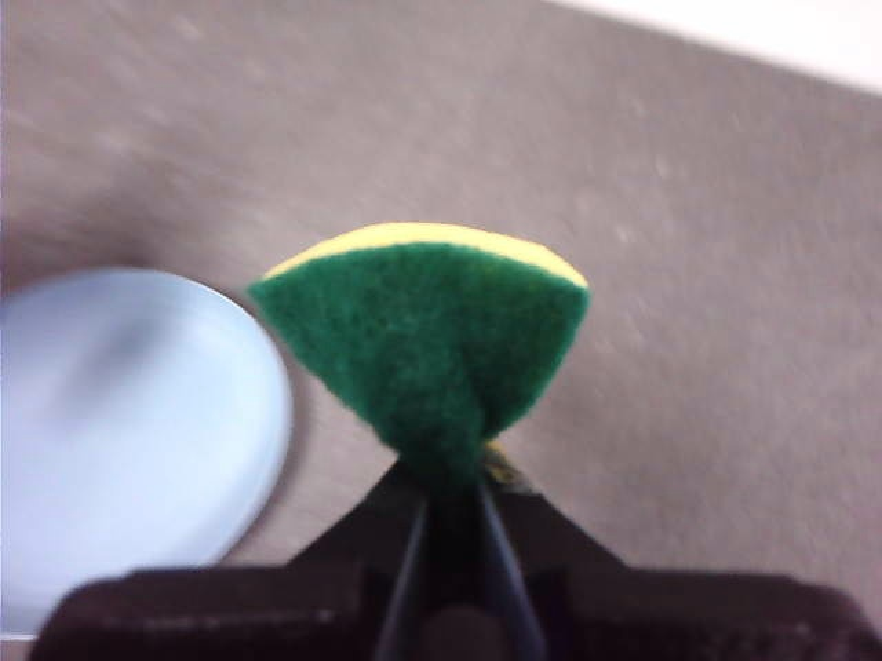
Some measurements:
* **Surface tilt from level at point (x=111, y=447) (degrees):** 1
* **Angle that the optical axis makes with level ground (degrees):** 60
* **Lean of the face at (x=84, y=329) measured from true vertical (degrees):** 68
